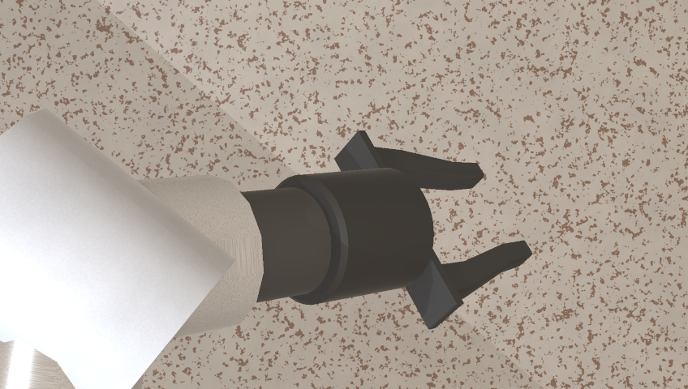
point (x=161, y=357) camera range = 1.55 metres
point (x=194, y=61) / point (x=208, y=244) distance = 1.12 metres
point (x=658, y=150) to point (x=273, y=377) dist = 0.61 metres
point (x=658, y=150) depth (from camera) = 1.54 metres
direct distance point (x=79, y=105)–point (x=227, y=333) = 0.37 metres
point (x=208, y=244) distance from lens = 0.44 metres
